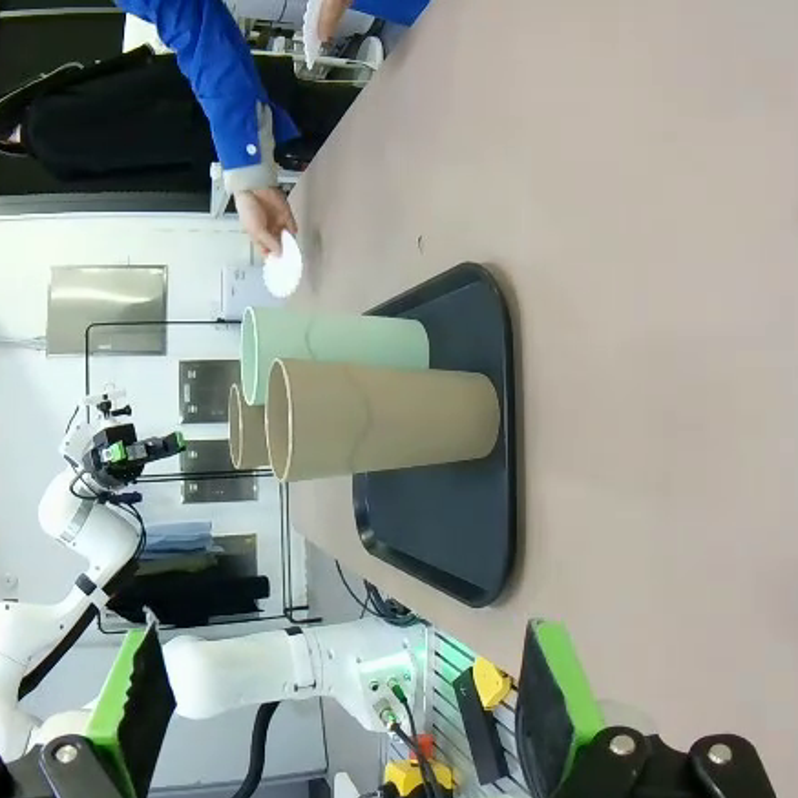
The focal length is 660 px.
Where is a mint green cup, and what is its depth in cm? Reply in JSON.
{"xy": [276, 333], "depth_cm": 53.0}
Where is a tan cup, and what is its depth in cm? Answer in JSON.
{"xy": [340, 419], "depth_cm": 42.4}
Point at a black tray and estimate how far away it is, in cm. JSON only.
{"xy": [439, 521], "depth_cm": 56.7}
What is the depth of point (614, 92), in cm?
31.6
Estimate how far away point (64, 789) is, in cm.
8.3
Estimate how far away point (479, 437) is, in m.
0.466
